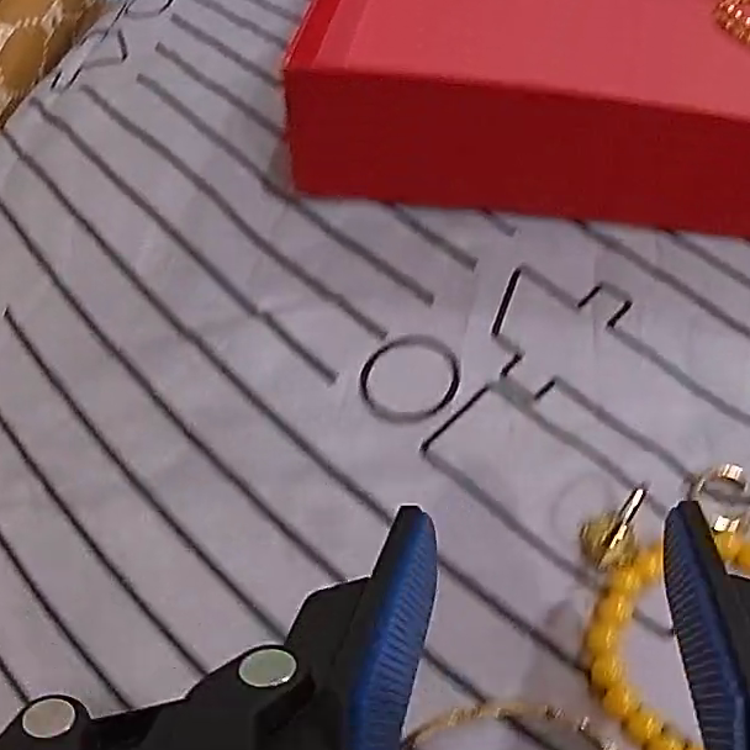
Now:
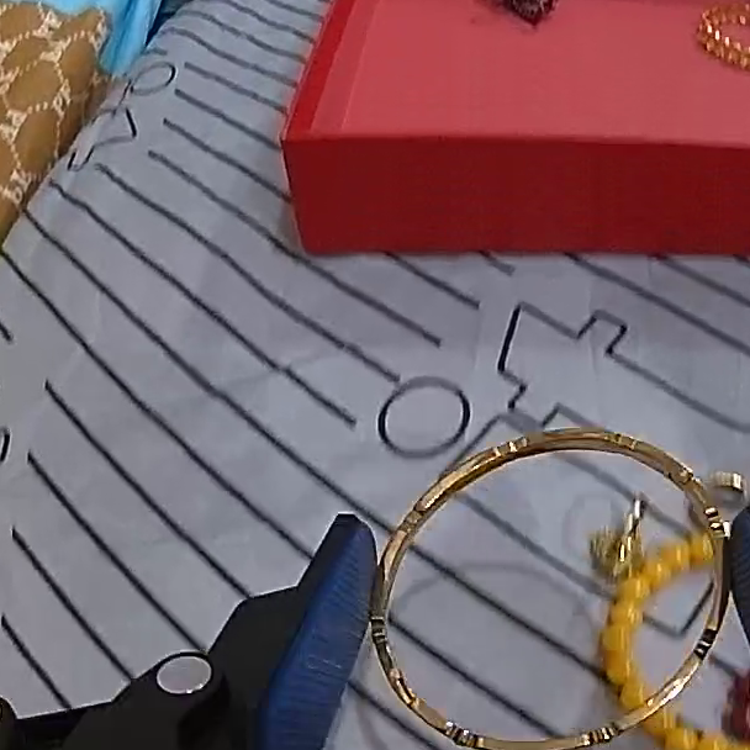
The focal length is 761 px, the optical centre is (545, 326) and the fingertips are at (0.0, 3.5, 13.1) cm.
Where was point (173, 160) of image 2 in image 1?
[163, 87]
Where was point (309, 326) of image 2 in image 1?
[293, 271]
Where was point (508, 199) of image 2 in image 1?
[515, 155]
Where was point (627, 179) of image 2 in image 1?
[647, 144]
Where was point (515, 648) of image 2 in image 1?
[494, 638]
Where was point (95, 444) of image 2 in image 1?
[54, 381]
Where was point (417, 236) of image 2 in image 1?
[416, 185]
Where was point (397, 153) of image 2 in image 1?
[408, 92]
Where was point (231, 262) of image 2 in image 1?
[216, 197]
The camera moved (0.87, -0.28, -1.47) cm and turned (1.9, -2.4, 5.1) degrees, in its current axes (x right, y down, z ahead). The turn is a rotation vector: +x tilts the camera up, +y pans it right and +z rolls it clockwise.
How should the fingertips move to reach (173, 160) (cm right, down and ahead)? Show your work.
Match in image 1: (163, 87)
Lens distortion: too large to triangulate
Estimated depth ≈ 27.7 cm
Right of the camera ≈ -15.1 cm
Down from the camera ≈ -6.7 cm
Offset = (right, down, depth) - fingertips = (-15.1, -6.7, 27.7) - (0.0, 3.5, 13.1) = (-15.1, -10.2, 14.6) cm
Between the fingers? no
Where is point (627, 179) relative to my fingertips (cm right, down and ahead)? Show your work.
Match in image 1: (647, 144)
Lens distortion: small
With the camera's turn undone = (647, 144) rotated by (-1.9, 2.4, -5.1) degrees = (663, 160)
Shift in x = 663 - 627 = 36 px
Pixels from centre = 663 - 545 = 118 px
Depth = (focal length × move right - pixels from centre × move ahead) / shift = (761 × 0.87 - 118 × (-1.47)) / 36 = (662.07 - (-173.46)) / 36 = 835.53 / 36 = 23.2 cm
Right of the camera = (x - centre x) × depth / focal length = (627 - 545) × 23.2 / 761 = 2.5 cm
Down from the camera = (y - centre y) × depth / focal length = (179 - 326) × 23.2 / 761 = -4.5 cm
Offset = (right, down, depth) - fingertips = (2.5, -4.5, 23.2) - (0.0, 3.5, 13.1) = (2.5, -8.0, 10.1) cm
Between the fingers? no
